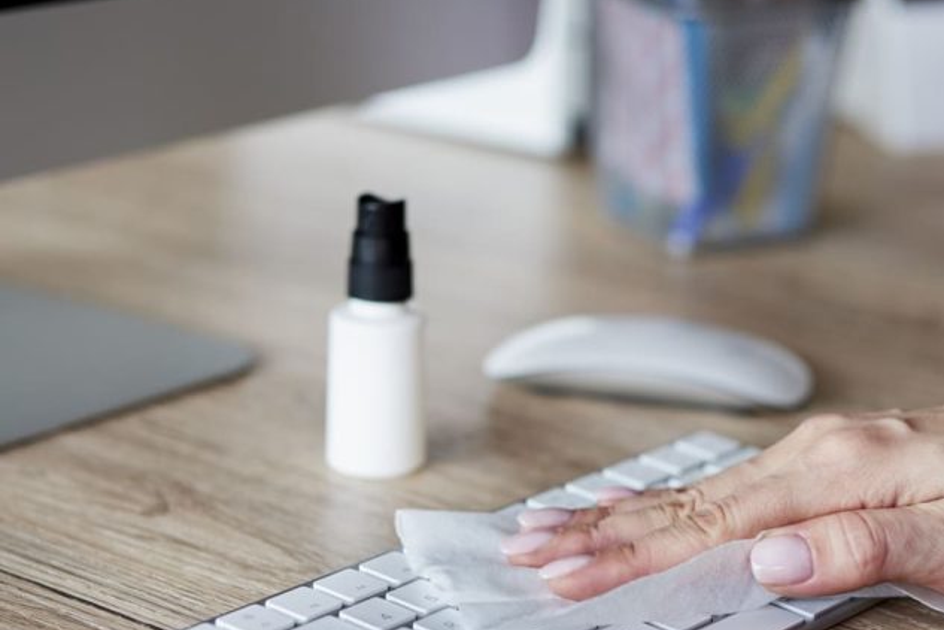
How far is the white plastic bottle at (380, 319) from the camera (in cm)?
96.3
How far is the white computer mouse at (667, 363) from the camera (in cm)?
104.2
